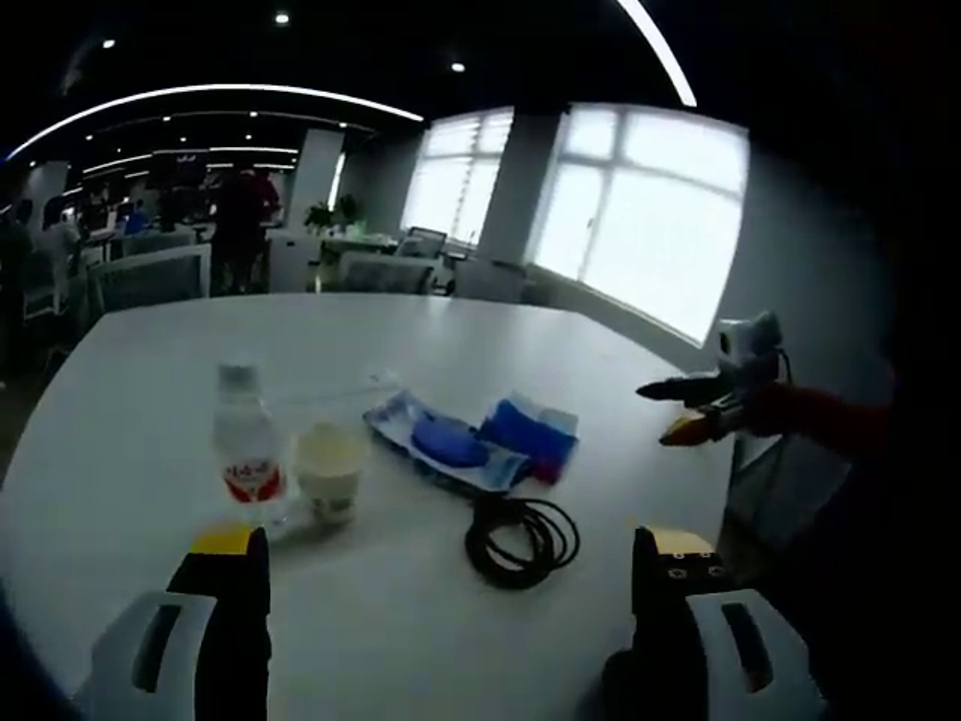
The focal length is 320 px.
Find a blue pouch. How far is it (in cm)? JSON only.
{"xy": [529, 430], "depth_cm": 45.7}
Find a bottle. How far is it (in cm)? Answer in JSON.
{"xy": [245, 452], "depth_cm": 18.1}
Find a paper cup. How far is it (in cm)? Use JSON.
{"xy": [329, 469], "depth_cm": 24.4}
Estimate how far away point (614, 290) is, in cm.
244.4
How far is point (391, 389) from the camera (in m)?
0.527
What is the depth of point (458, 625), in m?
0.217
